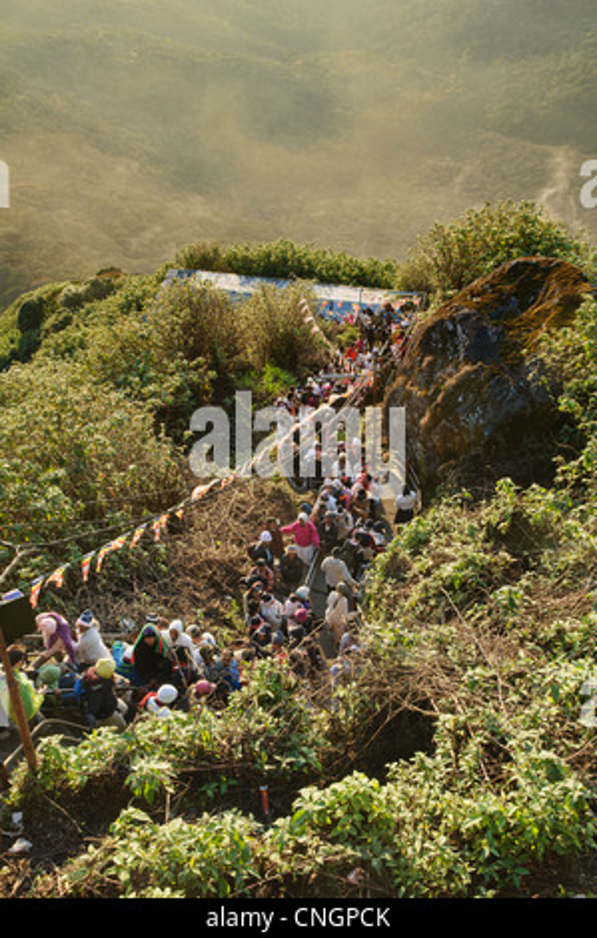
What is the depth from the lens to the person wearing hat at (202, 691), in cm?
702.0
